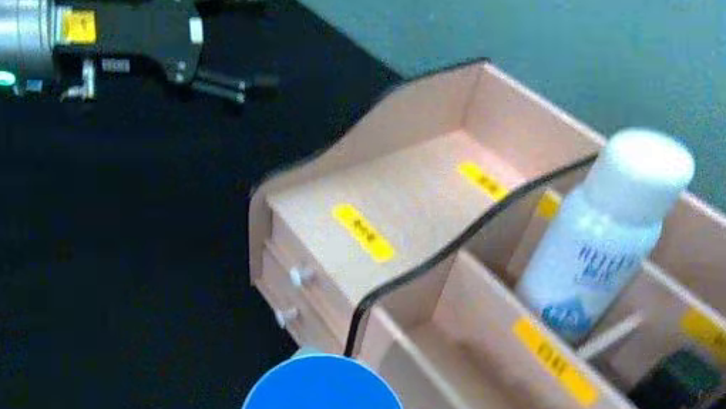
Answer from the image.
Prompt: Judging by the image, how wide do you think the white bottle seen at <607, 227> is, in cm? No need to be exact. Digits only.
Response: 4

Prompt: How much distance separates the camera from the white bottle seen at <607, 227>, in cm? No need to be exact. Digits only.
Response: 24

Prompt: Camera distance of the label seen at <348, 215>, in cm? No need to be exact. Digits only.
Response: 35

